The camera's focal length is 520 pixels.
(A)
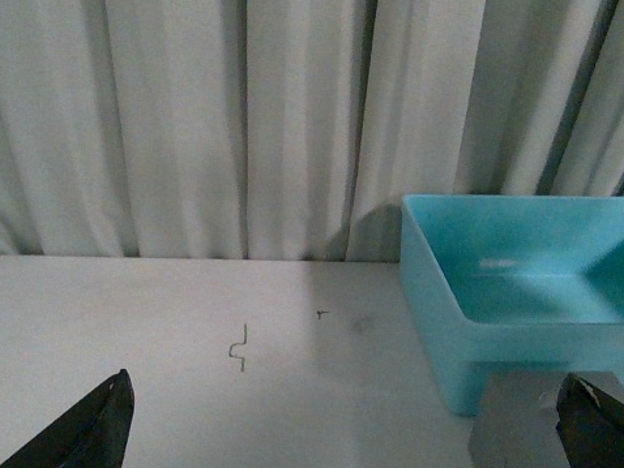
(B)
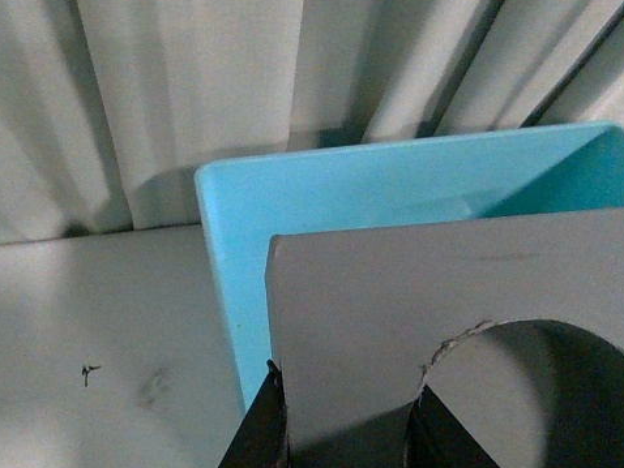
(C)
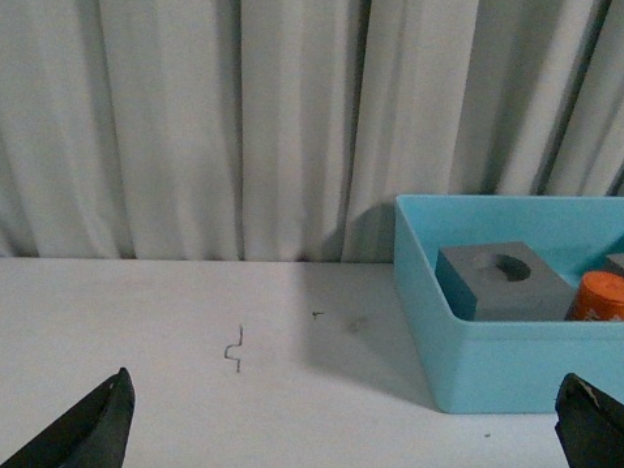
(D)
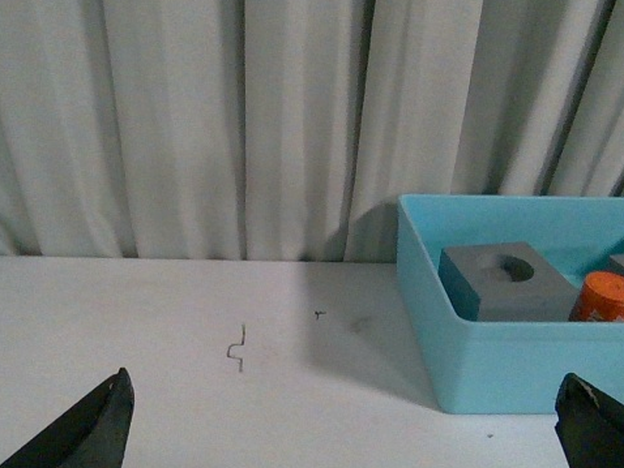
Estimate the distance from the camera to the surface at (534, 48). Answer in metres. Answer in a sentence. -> The distance from the camera to the surface at (534, 48) is 0.540 meters.
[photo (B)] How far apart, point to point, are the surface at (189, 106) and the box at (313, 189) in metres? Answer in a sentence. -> The surface at (189, 106) and the box at (313, 189) are 0.110 meters apart.
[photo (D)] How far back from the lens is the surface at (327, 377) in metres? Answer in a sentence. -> The estimated depth of the surface at (327, 377) from the camera is 0.473 meters.
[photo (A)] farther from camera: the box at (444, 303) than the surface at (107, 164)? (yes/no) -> no
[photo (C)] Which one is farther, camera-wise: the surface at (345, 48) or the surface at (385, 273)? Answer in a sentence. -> From the camera's viewpoint, the farther of the surface at (345, 48) and the surface at (385, 273) is the surface at (385, 273).
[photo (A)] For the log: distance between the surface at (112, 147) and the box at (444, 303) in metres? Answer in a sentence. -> Going straight from the surface at (112, 147) to the box at (444, 303) covers 0.389 meters.
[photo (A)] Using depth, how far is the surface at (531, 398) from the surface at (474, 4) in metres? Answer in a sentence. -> Between the surface at (531, 398) and the surface at (474, 4), the distance is 0.353 meters.
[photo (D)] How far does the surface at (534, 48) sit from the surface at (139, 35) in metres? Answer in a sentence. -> The surface at (534, 48) lies at a distance from the surface at (139, 35) of about 0.388 meters.
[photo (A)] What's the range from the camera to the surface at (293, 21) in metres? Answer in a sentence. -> The z-distance from the camera to the surface at (293, 21) is 0.496 meters.
